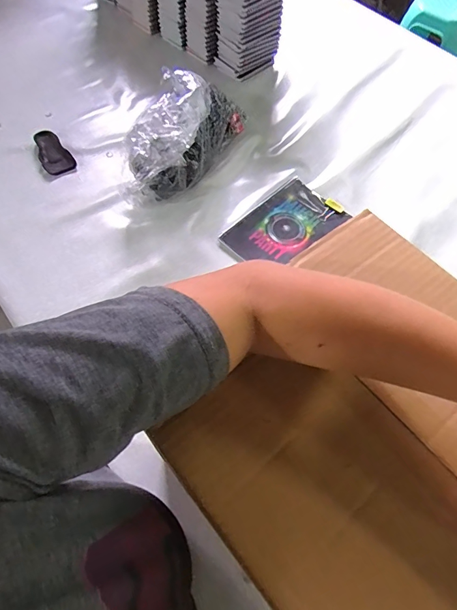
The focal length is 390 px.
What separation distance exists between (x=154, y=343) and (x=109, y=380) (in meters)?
0.029

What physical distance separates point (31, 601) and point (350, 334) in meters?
0.202

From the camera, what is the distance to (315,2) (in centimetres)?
89.6

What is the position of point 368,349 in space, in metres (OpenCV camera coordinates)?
(0.084, 0.027, 0.240)

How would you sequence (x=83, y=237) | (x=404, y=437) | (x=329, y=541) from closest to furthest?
(x=329, y=541), (x=404, y=437), (x=83, y=237)

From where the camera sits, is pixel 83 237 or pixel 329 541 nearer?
pixel 329 541

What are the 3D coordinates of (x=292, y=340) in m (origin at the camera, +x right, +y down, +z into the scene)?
(0.040, 0.022, 0.250)

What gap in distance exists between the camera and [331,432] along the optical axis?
0.907ft

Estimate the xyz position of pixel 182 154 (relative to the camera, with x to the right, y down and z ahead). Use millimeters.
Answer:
(-80, -264, 683)

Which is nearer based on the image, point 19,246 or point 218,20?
point 19,246

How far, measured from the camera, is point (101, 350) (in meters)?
0.191

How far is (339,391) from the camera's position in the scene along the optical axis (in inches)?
11.36

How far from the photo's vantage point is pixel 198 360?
0.703 feet

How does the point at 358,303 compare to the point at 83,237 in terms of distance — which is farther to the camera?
the point at 83,237

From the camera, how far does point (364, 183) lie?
800 millimetres

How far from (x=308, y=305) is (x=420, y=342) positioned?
6.7cm

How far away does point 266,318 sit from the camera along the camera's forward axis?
24.9cm

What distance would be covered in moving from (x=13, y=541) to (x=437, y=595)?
0.762 ft

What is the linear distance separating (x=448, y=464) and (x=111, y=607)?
0.223 metres

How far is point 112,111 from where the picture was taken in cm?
90.2

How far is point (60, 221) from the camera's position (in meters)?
0.713

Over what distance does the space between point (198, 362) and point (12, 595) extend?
124mm

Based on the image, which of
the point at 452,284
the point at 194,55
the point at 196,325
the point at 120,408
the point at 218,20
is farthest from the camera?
the point at 194,55
